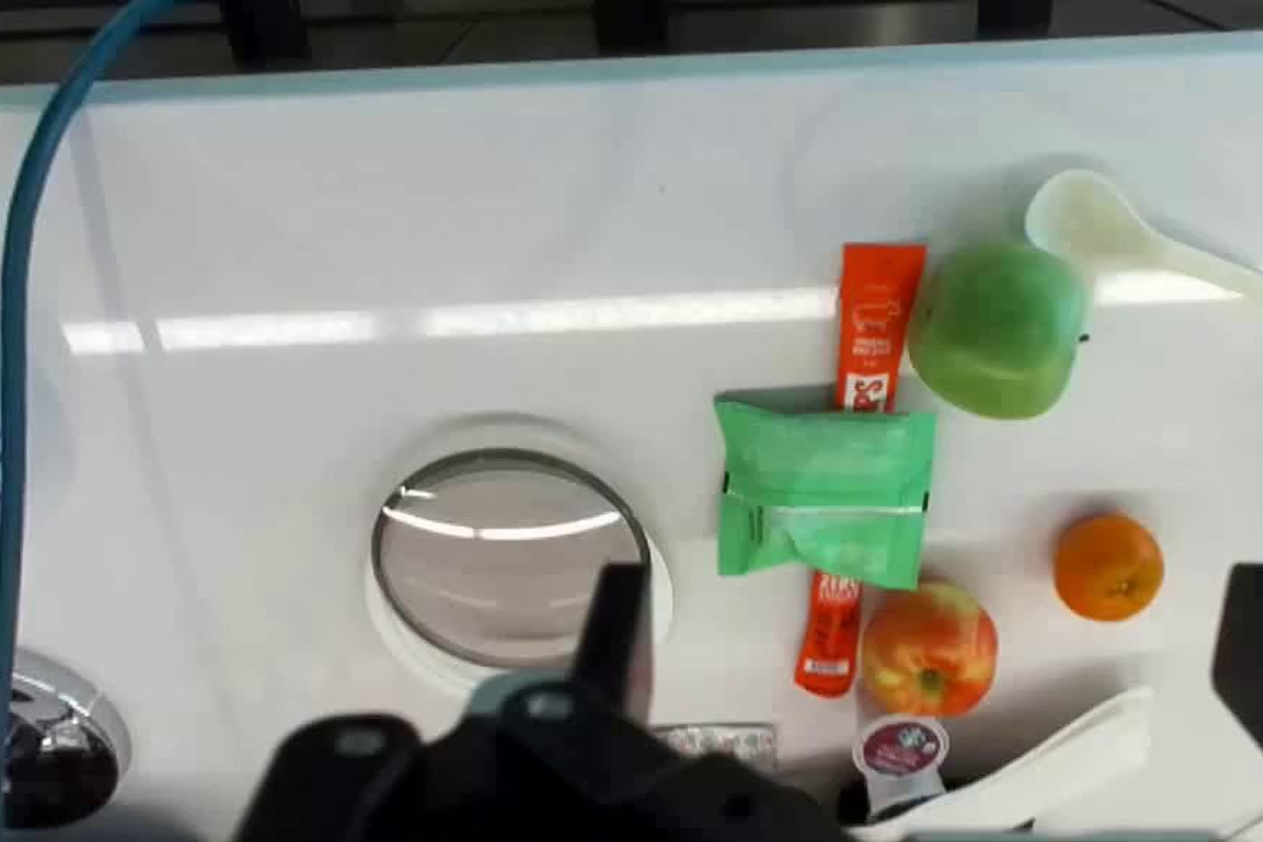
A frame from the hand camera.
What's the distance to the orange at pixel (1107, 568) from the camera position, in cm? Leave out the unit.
52.2

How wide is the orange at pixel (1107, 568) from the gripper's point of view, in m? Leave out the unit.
0.054

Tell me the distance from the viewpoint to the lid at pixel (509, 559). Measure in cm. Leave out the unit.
52.7

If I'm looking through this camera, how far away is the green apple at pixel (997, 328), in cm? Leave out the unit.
43.6

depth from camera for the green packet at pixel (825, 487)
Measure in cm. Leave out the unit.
50.2

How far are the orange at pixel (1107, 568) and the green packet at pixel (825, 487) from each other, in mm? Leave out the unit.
148

